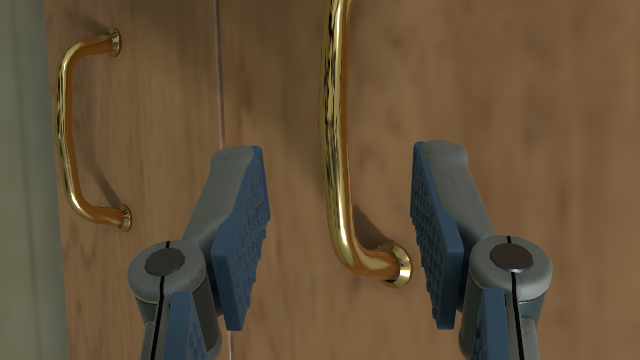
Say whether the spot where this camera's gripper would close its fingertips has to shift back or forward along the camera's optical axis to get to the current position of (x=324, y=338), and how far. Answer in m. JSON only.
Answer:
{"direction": "forward", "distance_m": 0.134}

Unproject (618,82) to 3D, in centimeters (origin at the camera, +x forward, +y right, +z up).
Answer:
(17.3, 9.8, 3.2)

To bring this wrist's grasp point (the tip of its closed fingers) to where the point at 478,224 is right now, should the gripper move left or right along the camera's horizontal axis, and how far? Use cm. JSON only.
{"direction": "right", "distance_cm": 2.8}

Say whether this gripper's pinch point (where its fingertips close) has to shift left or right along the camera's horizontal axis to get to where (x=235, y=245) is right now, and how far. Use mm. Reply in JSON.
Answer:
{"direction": "left", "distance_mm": 23}

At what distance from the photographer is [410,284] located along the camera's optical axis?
23.3 cm

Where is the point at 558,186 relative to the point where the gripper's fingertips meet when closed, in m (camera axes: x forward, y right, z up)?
(0.052, 0.081, 0.005)

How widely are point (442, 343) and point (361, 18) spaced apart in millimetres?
147

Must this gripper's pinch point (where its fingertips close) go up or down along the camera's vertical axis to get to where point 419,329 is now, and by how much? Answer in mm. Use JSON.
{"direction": "down", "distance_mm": 58}

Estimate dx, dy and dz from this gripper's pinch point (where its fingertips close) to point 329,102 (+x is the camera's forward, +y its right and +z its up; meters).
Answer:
(0.059, -0.001, 0.037)

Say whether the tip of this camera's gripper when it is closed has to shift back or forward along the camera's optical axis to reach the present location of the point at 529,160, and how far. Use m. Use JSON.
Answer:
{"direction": "forward", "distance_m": 0.058}

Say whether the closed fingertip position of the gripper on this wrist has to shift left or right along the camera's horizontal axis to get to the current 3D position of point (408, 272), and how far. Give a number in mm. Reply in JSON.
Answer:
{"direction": "right", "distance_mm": 34}

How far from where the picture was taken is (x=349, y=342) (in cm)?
25.9

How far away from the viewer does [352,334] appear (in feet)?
0.84

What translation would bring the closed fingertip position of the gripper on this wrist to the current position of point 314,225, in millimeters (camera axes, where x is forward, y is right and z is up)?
(131, -7, -15)

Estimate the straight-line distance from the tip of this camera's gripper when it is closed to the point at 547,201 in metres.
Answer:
0.10

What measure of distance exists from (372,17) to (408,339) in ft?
0.47

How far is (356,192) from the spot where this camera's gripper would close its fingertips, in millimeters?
113

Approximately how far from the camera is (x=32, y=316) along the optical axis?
524 millimetres

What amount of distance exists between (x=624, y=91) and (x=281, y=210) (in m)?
0.17

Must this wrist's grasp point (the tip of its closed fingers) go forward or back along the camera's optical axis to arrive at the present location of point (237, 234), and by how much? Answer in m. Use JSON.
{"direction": "back", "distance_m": 0.021}
